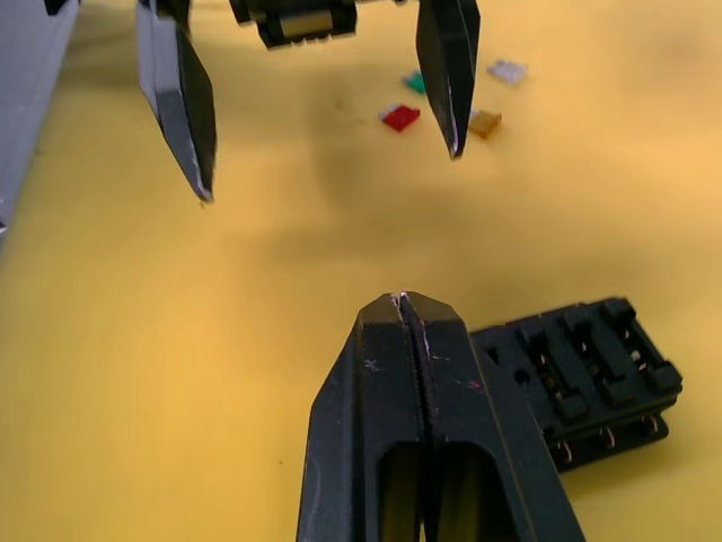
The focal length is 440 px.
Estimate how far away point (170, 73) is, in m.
0.134
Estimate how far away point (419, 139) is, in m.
0.223
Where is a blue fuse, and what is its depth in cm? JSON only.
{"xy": [510, 72], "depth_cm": 25.7}
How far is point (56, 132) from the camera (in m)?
0.229
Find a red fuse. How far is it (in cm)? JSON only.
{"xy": [399, 115], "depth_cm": 23.0}
